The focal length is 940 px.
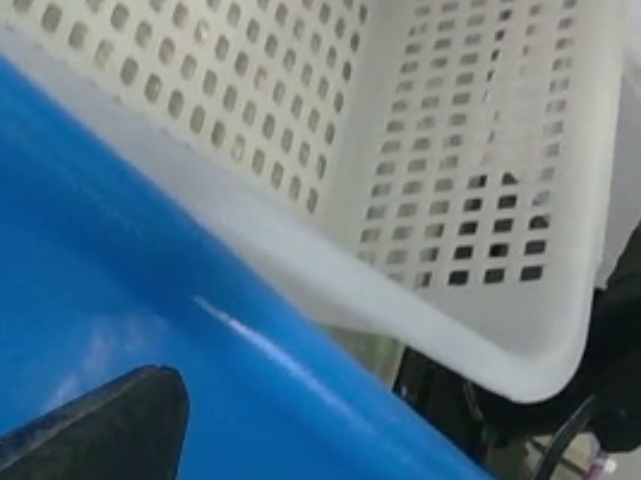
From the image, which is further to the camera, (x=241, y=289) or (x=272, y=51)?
(x=272, y=51)

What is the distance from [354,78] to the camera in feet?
1.325

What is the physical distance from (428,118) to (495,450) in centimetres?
14.8

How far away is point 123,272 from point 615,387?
21.2cm

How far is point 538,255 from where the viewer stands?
318mm

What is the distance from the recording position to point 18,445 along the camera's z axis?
0.367 ft

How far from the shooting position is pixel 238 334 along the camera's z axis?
187mm

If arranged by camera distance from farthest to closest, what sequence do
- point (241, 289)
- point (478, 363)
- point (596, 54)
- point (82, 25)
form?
point (596, 54), point (82, 25), point (478, 363), point (241, 289)

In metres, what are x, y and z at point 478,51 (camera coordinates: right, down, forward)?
(0.066, -0.078, 0.389)

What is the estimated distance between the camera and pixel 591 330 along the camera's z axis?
1.098 ft

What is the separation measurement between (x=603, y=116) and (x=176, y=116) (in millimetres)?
153

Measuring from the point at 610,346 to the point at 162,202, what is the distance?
0.690 ft

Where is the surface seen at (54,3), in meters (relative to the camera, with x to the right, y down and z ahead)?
(-0.081, -0.073, 0.309)

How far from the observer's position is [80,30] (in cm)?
31.4

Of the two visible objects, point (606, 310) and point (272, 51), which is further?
point (272, 51)

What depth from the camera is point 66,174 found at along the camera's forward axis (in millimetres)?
168

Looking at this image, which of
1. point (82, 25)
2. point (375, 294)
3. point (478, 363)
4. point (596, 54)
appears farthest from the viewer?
point (596, 54)

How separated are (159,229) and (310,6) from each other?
0.238 m

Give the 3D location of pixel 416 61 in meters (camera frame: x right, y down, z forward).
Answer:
(0.042, -0.076, 0.405)

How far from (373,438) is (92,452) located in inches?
3.73

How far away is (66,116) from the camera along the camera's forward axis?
169 mm

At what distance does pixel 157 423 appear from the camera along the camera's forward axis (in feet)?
0.456

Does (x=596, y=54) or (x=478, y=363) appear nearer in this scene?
(x=478, y=363)
